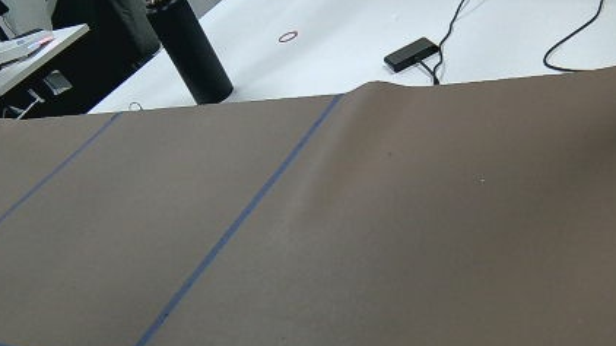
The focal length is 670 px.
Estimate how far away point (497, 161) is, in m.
0.56
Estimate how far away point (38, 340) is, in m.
0.61
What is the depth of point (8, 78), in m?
1.87
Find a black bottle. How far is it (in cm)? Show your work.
Position in the image: (172, 16)
Edge pixels: (164, 48), (200, 28)
Apparent size = √((200 − 164)² + (48 − 28)²) = 41 px
Actual size ≈ 6.7 cm
Distance from the camera = focal length × actual size / apparent size = 670 × 6.7 / 41 = 109.5 cm
